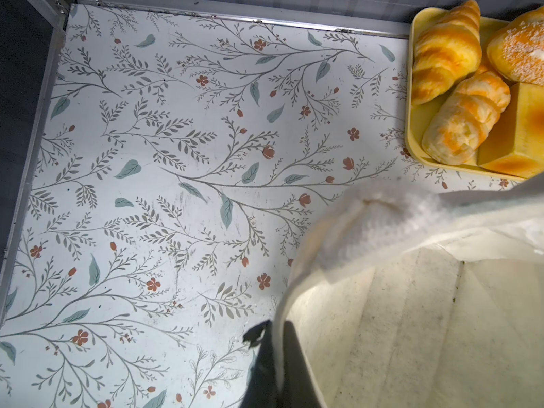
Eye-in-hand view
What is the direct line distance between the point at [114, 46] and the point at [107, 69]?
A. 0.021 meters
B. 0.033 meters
B. 0.033 meters

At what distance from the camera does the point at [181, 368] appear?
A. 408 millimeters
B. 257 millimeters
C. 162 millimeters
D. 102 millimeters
B. 257 millimeters

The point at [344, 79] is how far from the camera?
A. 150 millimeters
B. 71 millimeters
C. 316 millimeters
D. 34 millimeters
C. 316 millimeters

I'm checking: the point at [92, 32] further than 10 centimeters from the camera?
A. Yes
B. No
A. Yes

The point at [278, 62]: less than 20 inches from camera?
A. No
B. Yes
B. Yes

